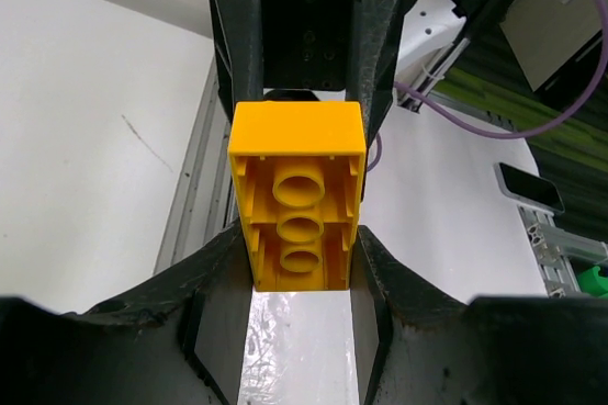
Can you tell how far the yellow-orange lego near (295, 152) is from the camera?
9.9 centimeters, roughly.
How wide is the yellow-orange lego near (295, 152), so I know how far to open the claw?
3.1 centimeters, roughly.
